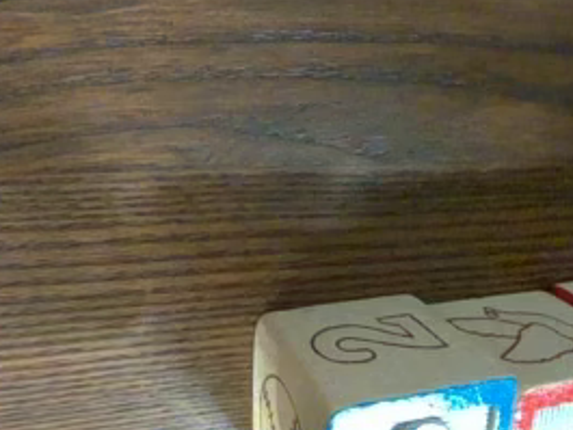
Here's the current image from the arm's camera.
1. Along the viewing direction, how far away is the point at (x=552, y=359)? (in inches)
I'd estimate 4.3 in.
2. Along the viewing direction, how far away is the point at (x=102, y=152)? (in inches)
I'd estimate 4.0 in.
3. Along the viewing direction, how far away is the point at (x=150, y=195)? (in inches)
I'd estimate 4.1 in.
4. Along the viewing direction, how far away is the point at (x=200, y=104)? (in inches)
I'd estimate 4.1 in.
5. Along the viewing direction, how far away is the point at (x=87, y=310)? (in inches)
I'd estimate 4.2 in.
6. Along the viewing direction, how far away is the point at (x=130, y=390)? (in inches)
I'd estimate 4.5 in.
